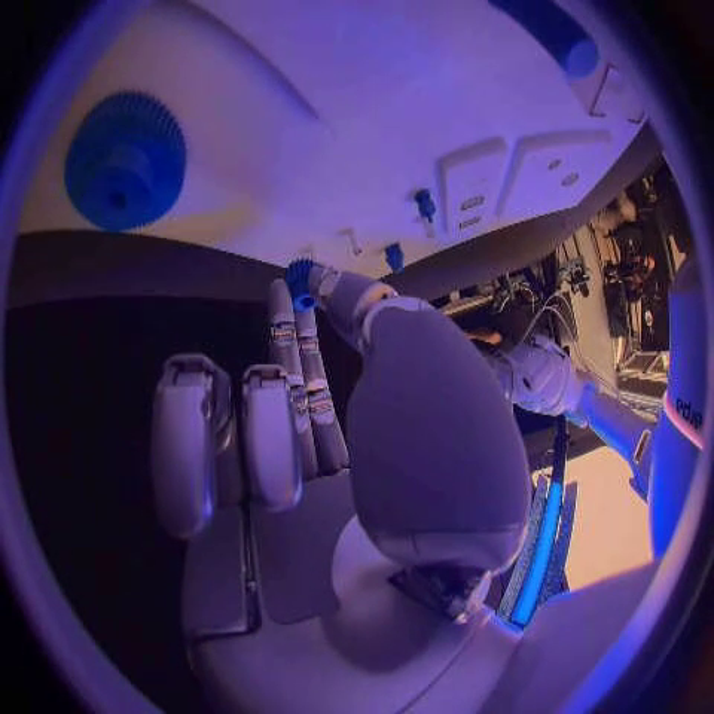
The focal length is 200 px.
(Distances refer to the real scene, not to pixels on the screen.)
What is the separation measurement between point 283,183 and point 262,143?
2.9 centimetres

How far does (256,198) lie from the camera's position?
10.0 centimetres

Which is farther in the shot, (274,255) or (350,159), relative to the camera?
(274,255)

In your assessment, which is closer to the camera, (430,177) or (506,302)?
(430,177)

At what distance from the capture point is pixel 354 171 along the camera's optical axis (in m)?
0.105

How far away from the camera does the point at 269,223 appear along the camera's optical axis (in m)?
0.126

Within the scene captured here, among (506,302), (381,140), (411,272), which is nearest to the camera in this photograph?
(381,140)

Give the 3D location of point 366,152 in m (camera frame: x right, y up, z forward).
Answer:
(0.008, 0.094, 0.093)

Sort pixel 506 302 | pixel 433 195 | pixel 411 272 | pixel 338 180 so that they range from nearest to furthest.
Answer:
pixel 338 180
pixel 433 195
pixel 411 272
pixel 506 302

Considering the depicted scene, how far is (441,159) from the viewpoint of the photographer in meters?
0.104

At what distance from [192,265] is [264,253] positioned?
6.3cm

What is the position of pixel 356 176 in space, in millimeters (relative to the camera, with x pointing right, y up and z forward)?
(2, 92, 109)

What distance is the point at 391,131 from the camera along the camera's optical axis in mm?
80

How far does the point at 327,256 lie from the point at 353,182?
0.091 m

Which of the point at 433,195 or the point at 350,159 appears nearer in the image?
the point at 350,159

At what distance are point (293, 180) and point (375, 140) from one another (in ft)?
0.165

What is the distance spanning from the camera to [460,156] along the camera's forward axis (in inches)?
3.86

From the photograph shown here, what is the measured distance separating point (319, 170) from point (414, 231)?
0.427ft

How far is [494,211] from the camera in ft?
0.544

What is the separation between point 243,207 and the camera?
0.102 meters

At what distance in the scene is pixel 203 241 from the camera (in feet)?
0.367

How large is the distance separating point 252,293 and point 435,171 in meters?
0.213

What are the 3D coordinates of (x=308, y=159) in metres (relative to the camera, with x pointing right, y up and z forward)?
(-0.024, 0.085, 0.088)
